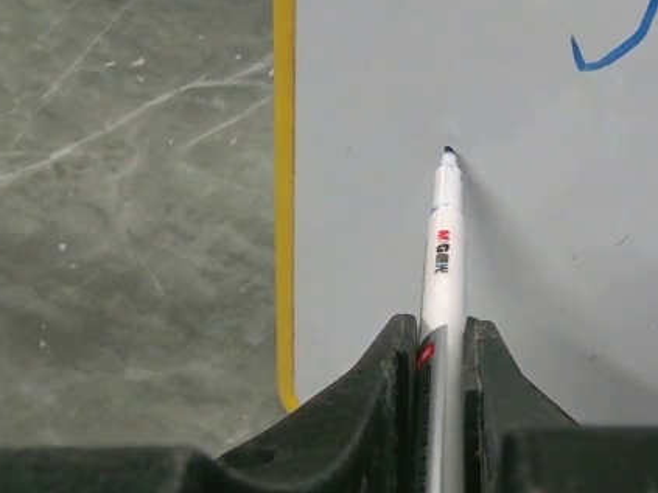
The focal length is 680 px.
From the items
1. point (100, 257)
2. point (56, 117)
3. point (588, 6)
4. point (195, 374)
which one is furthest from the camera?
point (56, 117)

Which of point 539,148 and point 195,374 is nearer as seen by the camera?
point 539,148

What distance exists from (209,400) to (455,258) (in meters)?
0.18

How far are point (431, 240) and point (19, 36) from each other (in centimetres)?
29.7

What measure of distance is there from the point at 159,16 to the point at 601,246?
10.67 inches

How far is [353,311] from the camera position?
23.7 cm

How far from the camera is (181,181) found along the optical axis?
34.2 centimetres

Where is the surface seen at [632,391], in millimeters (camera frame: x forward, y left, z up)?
(234, -112, -54)

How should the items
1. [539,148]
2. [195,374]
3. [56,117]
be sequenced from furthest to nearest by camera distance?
1. [56,117]
2. [195,374]
3. [539,148]

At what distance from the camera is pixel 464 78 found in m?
0.19

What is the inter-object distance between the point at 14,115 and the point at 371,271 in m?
0.22

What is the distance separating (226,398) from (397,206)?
0.13 m

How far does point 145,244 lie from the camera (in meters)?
0.33

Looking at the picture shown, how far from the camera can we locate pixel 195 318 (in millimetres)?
317

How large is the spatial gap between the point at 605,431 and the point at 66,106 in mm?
365

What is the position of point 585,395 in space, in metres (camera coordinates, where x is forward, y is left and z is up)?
(0.237, -0.095, -0.056)

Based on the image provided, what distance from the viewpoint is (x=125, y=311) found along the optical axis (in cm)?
32.0

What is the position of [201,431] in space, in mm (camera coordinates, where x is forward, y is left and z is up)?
(298, 51, -78)

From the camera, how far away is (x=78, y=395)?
308 mm

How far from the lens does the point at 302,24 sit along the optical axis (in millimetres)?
194

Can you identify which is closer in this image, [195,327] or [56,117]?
[195,327]

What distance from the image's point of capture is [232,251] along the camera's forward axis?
1.071ft

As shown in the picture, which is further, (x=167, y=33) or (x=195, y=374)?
(x=167, y=33)
